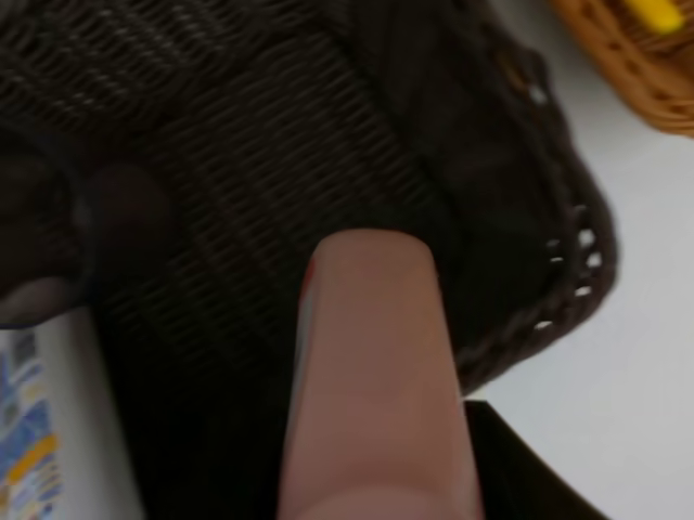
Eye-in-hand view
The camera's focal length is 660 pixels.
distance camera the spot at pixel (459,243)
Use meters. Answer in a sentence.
Along the camera's viewing axis, the spot at pixel (459,243) is 0.300 m out.
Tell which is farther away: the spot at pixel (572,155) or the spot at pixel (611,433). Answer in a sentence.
As for the spot at pixel (572,155) and the spot at pixel (611,433), the farther away is the spot at pixel (611,433).
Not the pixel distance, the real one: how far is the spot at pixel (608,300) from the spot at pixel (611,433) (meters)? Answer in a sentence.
The straight-line distance between the spot at pixel (608,300) and the spot at pixel (611,433) is 0.062 m.
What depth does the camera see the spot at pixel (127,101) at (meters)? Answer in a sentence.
The camera is separated from the spot at pixel (127,101) by 0.290 m.
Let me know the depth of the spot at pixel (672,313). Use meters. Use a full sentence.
The distance between the camera and the spot at pixel (672,313) comes out to 0.300 m.
